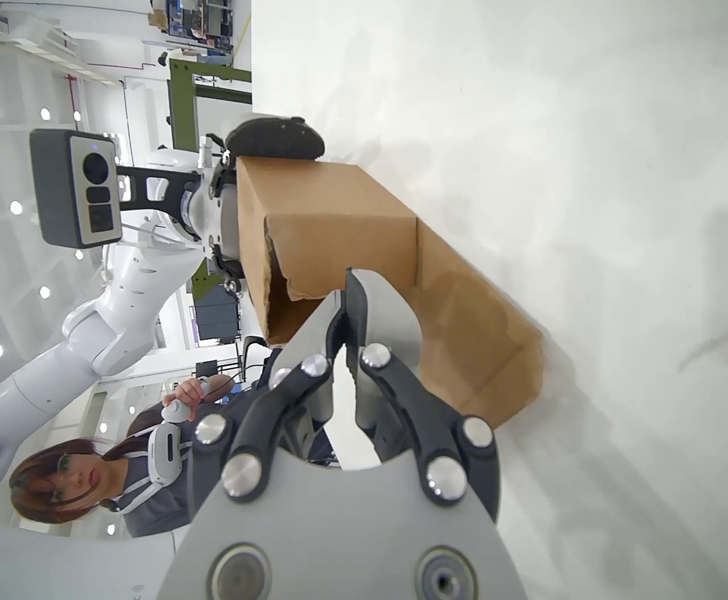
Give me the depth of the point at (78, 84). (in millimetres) Around 4710 millimetres.
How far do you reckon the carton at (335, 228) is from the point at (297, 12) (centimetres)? It's about 29.6 centimetres.
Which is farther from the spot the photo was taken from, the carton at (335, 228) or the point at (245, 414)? The carton at (335, 228) lies farther out.
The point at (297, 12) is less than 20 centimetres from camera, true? No.
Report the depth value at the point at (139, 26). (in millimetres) Approximately 3982 millimetres.
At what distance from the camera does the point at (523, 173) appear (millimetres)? Maybe 90 millimetres.
